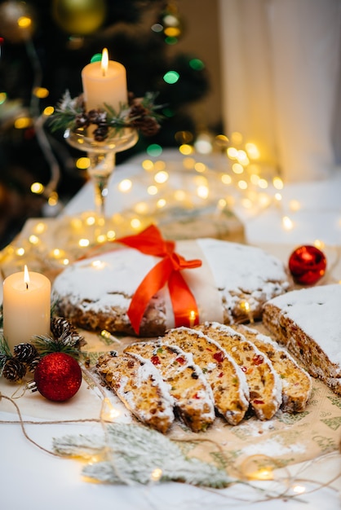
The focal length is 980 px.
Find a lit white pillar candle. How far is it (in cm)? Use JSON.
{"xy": [104, 84], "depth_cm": 126.5}
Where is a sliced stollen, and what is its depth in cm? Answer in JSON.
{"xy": [215, 371], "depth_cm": 108.9}
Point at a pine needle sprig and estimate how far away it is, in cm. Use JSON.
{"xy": [139, 459], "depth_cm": 99.6}
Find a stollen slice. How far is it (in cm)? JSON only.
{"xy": [250, 368], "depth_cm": 109.4}
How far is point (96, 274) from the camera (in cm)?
124.1
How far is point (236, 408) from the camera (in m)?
1.047
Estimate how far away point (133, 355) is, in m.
1.117
